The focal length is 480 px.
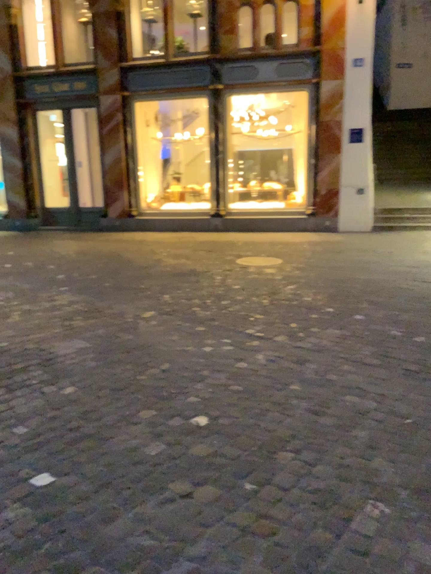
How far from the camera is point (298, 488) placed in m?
1.99

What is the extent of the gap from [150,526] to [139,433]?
0.69m

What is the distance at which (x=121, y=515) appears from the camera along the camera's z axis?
1.84 m

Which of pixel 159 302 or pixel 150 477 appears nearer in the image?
pixel 150 477

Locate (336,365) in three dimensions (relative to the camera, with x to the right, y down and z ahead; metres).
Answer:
(0.84, 0.58, 3.30)

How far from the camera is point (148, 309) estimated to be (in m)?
4.69

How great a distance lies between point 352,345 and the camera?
12.1ft

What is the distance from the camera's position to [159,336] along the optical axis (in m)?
3.93

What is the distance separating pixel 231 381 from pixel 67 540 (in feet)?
4.97

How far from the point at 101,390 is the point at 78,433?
507mm

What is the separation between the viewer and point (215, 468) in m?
2.13

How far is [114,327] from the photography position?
416cm

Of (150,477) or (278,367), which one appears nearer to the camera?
(150,477)

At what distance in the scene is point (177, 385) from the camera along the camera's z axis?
3.00 meters

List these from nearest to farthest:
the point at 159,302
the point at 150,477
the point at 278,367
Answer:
the point at 150,477, the point at 278,367, the point at 159,302

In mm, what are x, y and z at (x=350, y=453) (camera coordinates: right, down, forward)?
(633, 804, 2242)

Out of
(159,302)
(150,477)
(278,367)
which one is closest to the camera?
(150,477)

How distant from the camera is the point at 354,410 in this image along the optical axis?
266cm

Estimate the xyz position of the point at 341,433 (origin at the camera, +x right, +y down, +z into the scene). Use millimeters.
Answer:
(639, 768, 2426)

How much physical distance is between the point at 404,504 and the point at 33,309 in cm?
380

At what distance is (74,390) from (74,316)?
163 cm

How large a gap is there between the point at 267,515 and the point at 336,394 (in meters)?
1.17
